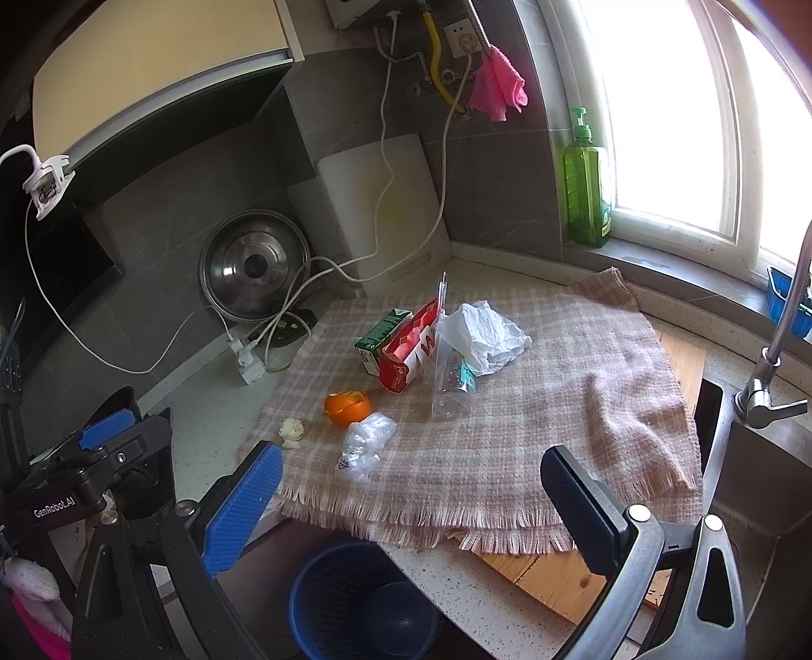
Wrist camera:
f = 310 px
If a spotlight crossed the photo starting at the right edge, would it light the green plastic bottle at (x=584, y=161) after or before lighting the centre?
before
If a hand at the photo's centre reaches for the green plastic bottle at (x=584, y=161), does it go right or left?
right
